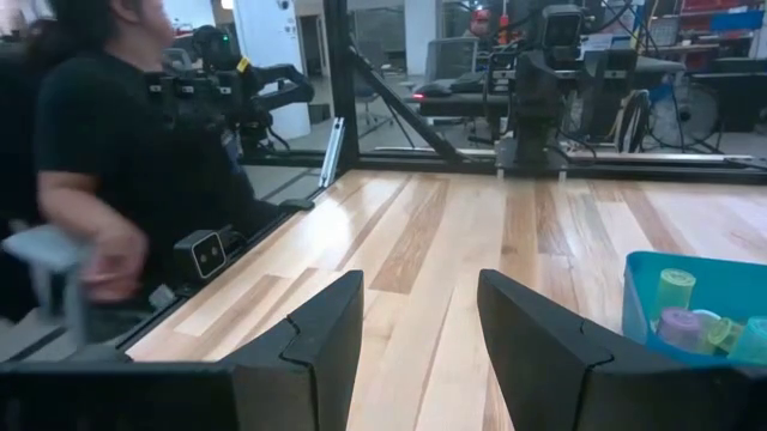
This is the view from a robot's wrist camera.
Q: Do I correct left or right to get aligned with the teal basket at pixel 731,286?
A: Right
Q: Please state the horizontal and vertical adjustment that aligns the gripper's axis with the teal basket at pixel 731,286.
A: 10.6 in right, then 4.2 in down
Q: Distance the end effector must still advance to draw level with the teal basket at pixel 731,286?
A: 7.0 in
